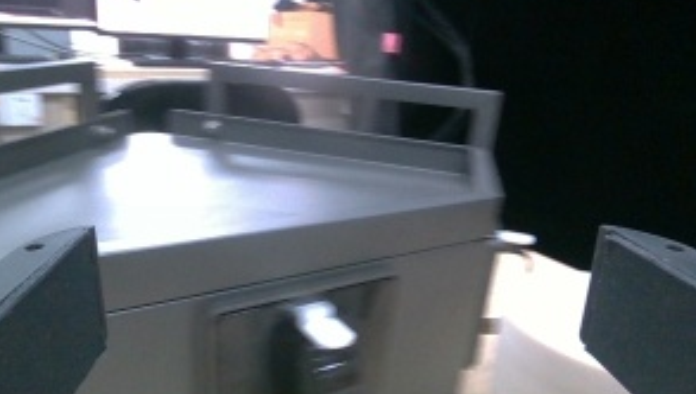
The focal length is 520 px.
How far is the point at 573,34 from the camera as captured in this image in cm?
123.9

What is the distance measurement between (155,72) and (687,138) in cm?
126.4

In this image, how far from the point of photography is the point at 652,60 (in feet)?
3.722

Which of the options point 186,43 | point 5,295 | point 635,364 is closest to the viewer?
point 5,295

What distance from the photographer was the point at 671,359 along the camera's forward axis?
84mm

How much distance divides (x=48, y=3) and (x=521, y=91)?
4.527 feet

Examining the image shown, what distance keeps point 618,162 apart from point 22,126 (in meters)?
1.379

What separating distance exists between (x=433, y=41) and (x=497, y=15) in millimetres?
171

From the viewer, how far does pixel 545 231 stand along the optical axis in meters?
1.362

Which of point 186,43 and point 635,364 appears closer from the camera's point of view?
point 635,364

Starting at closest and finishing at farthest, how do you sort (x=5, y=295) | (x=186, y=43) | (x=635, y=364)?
(x=5, y=295)
(x=635, y=364)
(x=186, y=43)

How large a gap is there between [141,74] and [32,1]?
463mm

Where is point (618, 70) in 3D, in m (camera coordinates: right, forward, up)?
(0.575, 1.182, 0.272)

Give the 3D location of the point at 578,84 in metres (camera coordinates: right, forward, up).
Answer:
(0.521, 1.250, 0.257)

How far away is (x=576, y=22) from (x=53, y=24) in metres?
1.435

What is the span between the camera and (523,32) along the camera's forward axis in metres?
1.323

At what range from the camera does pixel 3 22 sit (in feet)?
4.639

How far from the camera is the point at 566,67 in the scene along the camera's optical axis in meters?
1.265

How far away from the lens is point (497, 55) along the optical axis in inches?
54.51

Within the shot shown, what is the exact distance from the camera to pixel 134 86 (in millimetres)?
824

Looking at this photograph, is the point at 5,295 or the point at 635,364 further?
the point at 635,364

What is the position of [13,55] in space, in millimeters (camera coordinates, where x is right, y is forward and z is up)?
(-942, 1355, 400)
